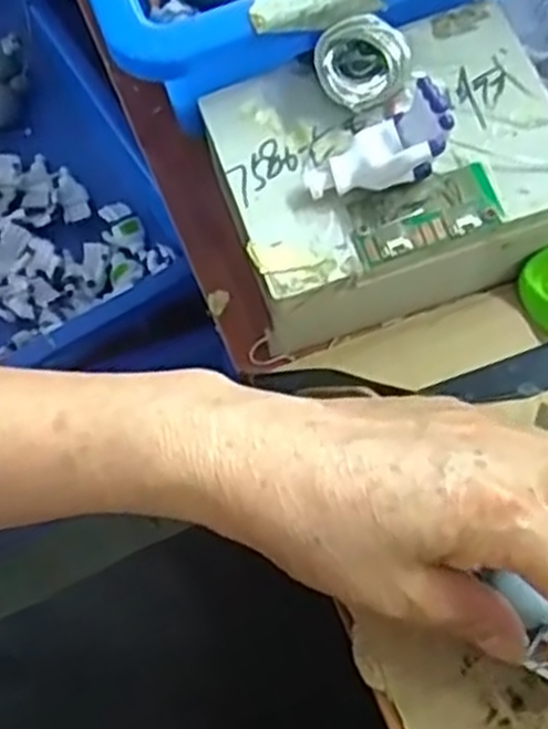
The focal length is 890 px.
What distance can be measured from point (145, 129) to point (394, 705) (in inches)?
10.40

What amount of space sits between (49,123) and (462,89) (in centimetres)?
51.4

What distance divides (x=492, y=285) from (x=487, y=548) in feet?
0.435

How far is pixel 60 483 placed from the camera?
26.1 centimetres

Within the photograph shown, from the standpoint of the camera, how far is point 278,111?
0.337 m

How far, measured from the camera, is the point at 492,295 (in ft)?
1.155

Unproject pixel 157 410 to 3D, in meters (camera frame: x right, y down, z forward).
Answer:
(-0.035, 0.014, 0.263)

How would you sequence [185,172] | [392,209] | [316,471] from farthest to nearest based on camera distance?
1. [185,172]
2. [392,209]
3. [316,471]

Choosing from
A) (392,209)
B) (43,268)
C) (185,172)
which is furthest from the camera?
(43,268)

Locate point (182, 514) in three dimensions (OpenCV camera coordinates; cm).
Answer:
(-2.8, 4.5, 26.4)

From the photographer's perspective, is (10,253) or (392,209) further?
(10,253)

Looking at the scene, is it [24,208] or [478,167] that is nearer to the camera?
[478,167]

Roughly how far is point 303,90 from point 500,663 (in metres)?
0.217

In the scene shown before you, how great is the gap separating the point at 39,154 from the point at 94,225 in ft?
0.309

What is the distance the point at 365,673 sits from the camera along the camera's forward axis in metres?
0.310

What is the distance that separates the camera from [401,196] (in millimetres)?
315

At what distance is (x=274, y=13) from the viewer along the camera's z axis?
31.4 cm

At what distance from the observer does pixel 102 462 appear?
0.837 ft

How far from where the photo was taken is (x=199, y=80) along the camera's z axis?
0.332 metres

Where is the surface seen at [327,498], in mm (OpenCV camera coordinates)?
(15, 38, 253)

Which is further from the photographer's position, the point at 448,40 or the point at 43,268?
the point at 43,268

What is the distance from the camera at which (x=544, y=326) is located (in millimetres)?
342

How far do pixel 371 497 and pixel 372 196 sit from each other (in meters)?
0.116
